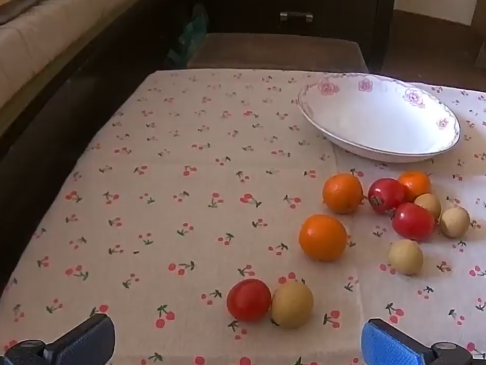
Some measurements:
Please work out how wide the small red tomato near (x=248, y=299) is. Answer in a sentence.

The breadth of the small red tomato near (x=248, y=299) is about 29 millimeters.

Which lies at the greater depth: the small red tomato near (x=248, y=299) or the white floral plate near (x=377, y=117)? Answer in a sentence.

Measured from the camera, the farther of the small red tomato near (x=248, y=299) and the white floral plate near (x=377, y=117) is the white floral plate.

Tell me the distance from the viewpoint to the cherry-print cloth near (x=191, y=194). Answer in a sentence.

The camera is separated from the cherry-print cloth near (x=191, y=194) by 343 millimeters.

